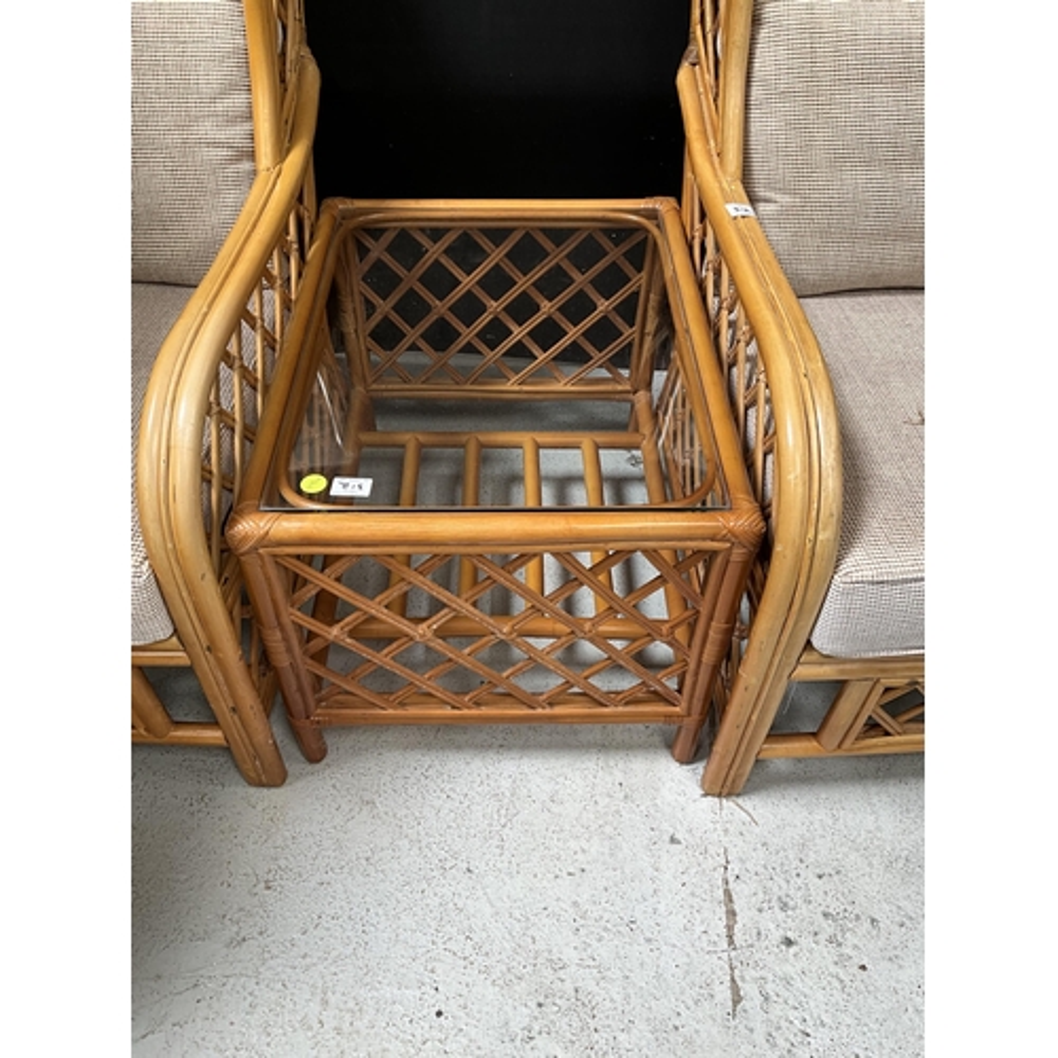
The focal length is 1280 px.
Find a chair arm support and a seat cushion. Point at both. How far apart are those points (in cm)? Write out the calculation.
Chair arm support: pixel (786, 396), depth ~ 129.1 cm
Seat cushion: pixel (874, 472), depth ~ 137.5 cm
Gap across the image ~ 13.4 cm
Depth gap = 137.5 - 129.1 = 8.4 cm
Total distance = sqrt(gap across the image**2 + depth gap**2) = sqrt(13.4**2 + 8.4**2) = 15.8 cm
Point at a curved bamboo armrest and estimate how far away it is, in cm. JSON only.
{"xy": [225, 350], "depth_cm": 132.2}
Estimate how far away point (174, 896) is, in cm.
148.7
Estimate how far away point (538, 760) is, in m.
1.616
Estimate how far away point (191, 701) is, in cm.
165.8
